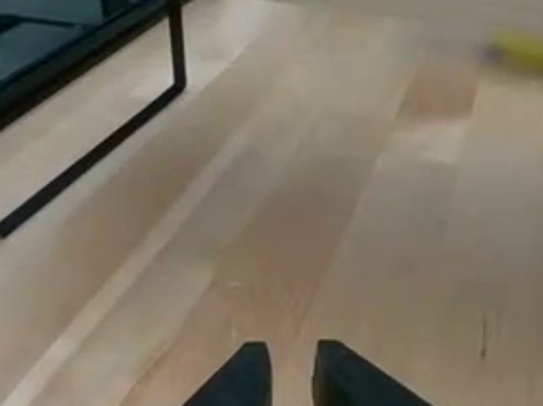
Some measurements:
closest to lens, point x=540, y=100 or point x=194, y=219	Point x=194, y=219
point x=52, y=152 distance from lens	389 mm
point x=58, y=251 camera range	305 mm
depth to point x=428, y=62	521 mm
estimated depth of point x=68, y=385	234 mm
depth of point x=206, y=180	365 mm
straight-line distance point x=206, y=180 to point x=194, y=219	40 mm
